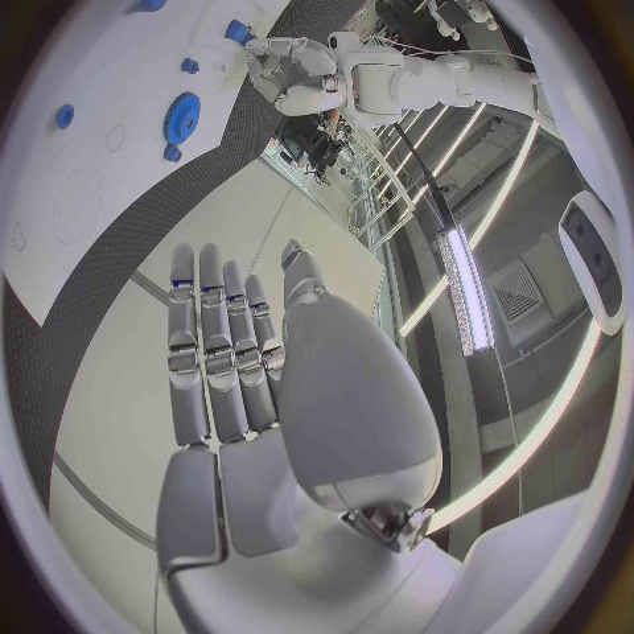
how far away is the spot at pixel 451,411 from the camera in this shot
[A] 845 cm
[B] 474 cm
[C] 266 cm
[D] 149 cm

[D] 149 cm

Please compute the straight-line distance between the spot at pixel 451,411 and the spot at pixel 279,287.
[A] 93 cm
[B] 202 cm

[B] 202 cm

How much extra depth does the spot at pixel 332,127 have over the spot at pixel 256,238?
[A] 25 cm
[B] 12 cm
[C] 6 cm

[A] 25 cm

How far away from the viewer does the spot at pixel 198,153 sit?
[A] 13 cm
[B] 78 cm
[C] 23 cm
[D] 43 cm

[C] 23 cm

So how far away from us is the spot at pixel 202,184 in this picture?
[A] 20 cm
[B] 32 cm

[B] 32 cm

